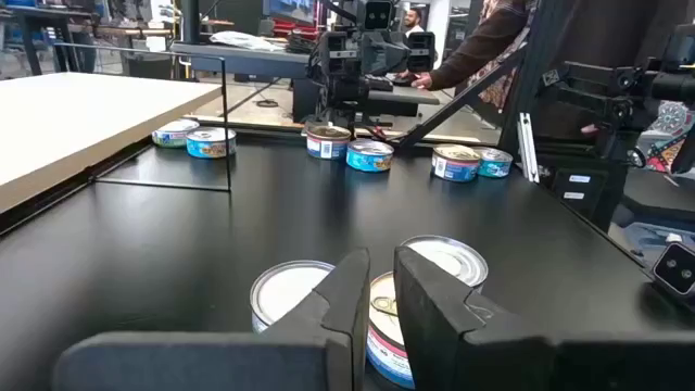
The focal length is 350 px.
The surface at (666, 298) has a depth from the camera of 37.2 cm.
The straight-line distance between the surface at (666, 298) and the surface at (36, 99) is 63.6 cm.
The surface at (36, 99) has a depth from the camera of 29.4 cm.
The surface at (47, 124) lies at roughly 23.9 cm from the camera.
